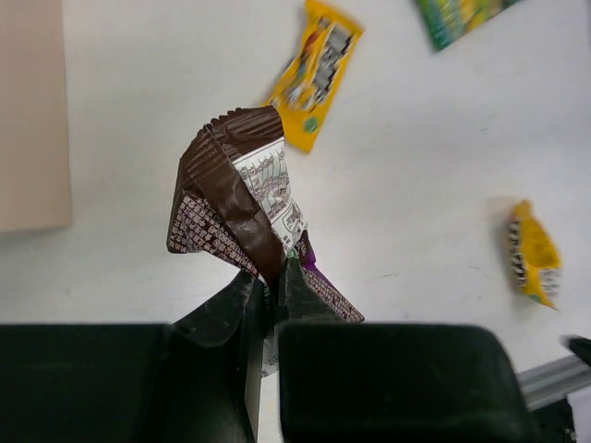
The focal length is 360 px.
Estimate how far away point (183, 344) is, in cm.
5.3
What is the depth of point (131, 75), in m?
0.314
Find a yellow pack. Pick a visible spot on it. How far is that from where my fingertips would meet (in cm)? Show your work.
Where the fingertips would meet: at (275, 266), depth ≈ 14.9 cm
Yellow pack: at (302, 96), depth ≈ 33.6 cm
Ahead = object depth - fingertip depth = 33.6 - 14.9 = 18.7 cm
Right of the fingertips ≈ 1.8 cm
Down from the fingertips ≈ -13.6 cm
Distance = √(ahead² + right² + down²) = √(18.7² + 1.8² + (-13.6)²) = 23.2 cm
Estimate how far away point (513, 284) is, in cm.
43.5
